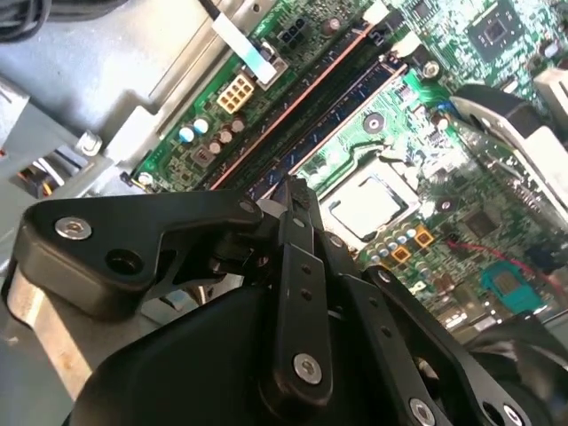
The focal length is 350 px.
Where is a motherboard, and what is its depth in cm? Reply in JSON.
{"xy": [437, 191], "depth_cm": 22.0}
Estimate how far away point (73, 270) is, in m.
0.063
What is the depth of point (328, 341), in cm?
7.2
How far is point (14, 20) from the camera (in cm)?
16.5
